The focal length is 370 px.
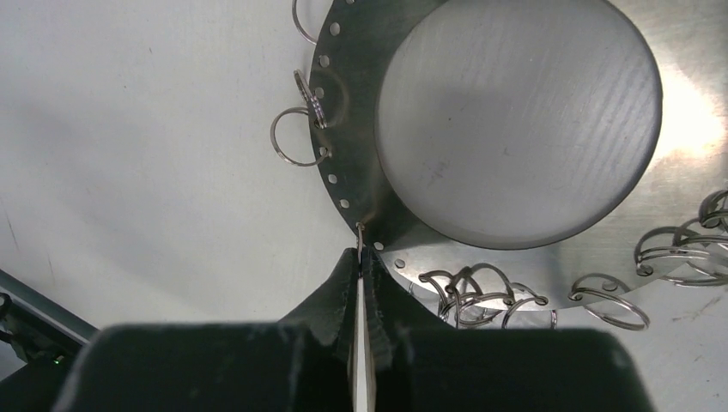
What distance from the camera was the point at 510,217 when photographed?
13.3cm

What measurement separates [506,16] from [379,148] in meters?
0.060

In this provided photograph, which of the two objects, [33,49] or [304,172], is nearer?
[304,172]

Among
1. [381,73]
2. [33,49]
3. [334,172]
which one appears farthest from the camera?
[33,49]

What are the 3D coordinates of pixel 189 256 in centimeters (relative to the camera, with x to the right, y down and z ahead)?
(-10.5, 2.8, 22.1)

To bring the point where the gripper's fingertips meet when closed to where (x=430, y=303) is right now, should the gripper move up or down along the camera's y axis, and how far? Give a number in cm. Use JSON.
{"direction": "down", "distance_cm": 2.3}

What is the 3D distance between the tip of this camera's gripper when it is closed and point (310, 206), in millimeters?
36

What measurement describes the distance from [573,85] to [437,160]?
0.160 ft

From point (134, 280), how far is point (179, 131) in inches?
5.24

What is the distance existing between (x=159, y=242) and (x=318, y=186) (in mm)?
129

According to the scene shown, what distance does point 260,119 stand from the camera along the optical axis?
163mm

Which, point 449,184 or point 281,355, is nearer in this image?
point 281,355

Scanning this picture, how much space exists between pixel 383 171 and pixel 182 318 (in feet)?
0.624

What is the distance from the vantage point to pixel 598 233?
0.398 ft

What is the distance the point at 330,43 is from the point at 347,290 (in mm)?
88

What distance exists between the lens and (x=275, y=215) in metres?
0.180

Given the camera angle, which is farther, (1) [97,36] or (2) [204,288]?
(2) [204,288]

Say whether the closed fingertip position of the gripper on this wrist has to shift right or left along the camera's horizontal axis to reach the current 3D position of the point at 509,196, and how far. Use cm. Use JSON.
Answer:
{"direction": "right", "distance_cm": 5.2}

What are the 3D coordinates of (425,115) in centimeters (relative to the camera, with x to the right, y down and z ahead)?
(2.2, -3.4, 13.3)

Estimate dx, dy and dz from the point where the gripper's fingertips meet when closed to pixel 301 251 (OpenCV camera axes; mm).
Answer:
(-29, 3, 32)

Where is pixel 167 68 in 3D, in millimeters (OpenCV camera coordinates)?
(-93, -67, 174)

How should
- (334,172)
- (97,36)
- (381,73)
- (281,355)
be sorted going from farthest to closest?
(97,36) > (334,172) > (381,73) > (281,355)

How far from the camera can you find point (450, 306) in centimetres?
15.4

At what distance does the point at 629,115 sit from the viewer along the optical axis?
0.108 metres

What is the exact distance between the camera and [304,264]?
0.606 ft

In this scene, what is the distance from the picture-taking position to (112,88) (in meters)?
0.195

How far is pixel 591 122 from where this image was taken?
113mm
